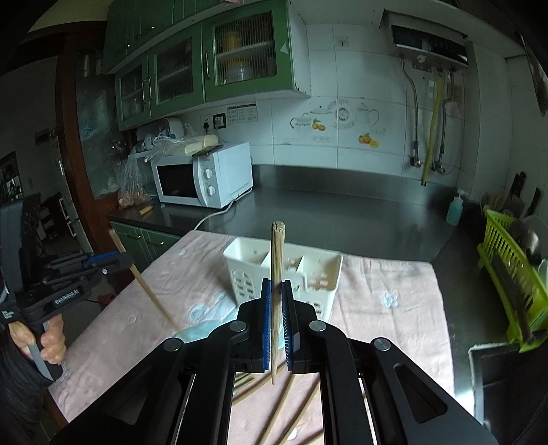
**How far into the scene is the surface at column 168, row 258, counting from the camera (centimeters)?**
Approximately 58.1 cm.

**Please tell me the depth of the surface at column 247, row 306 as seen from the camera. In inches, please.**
3.6 in, roughly.

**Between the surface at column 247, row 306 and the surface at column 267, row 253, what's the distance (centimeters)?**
Just about 29.2 cm.

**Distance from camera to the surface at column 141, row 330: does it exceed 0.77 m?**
No

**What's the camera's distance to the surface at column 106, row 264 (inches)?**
Estimated at 6.5 in.

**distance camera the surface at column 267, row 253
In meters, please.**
Depth: 0.382 m.

